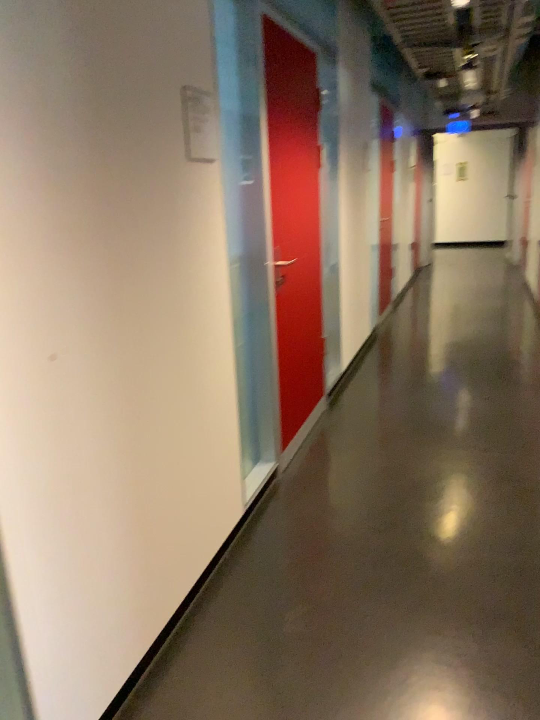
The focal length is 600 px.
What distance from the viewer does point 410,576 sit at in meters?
2.17

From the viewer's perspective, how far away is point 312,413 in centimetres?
344

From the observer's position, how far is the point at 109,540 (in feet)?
5.11

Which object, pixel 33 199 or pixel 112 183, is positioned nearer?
pixel 33 199

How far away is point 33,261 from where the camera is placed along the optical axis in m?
1.24

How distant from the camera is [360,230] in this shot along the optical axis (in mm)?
4477

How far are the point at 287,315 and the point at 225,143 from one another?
1.05m

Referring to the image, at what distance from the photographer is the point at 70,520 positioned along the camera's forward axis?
140 cm

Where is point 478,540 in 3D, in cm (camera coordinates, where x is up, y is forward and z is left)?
(-75, 238, -83)

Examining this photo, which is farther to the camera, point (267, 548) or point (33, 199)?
point (267, 548)

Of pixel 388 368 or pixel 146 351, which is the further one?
pixel 388 368

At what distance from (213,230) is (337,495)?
1389 mm

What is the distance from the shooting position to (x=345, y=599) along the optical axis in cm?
207

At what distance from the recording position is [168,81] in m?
1.73

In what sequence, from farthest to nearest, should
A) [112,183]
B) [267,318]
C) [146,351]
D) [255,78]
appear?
[267,318]
[255,78]
[146,351]
[112,183]

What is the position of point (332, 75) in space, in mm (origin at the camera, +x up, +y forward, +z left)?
(1558, 3379, -356)

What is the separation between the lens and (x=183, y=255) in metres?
1.87

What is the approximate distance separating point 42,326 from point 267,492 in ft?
5.80

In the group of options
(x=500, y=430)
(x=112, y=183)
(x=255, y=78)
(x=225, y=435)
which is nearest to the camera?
(x=112, y=183)

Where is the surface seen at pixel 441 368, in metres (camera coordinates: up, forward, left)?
(-0.13, 4.62, -1.33)

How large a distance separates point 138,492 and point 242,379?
968 millimetres

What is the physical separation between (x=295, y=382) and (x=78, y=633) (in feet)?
6.23

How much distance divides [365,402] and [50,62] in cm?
310
